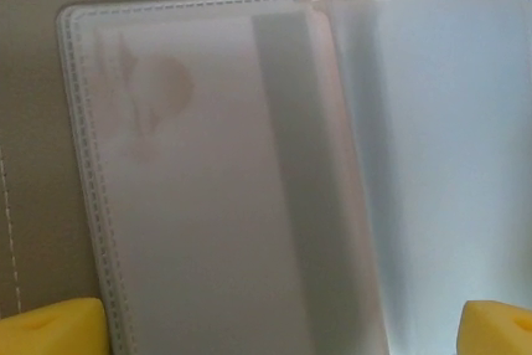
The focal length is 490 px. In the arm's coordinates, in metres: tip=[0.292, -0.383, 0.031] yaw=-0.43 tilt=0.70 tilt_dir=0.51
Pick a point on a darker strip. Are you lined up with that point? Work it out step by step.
Darker strip: pixel (285, 179)
Spot straight below the gripper: (263, 311)
Gap right in the image ≈ 0.005 m
Gap up in the image ≈ 0.028 m
Image right, in the arm's axes = (cos(yaw), sin(yaw)) = (cos(-0.43), sin(-0.43)) = (0.909, -0.417)
Image up, in the arm's axes = (-sin(yaw), cos(yaw)) = (0.417, 0.909)
Move = gap right × image right + gap up × image up = 0.005 × (0.909, -0.417) + 0.028 × (0.417, 0.909) = (0.016, 0.023) m
New position = tip + move = (0.292, -0.383) + (0.016, 0.023) = (0.308, -0.360) m
Length of the move = √(0.016² + 0.023²) = 0.028 m
Lined up (within 0.02 m)? 0.028 ≥ 0.02, so no
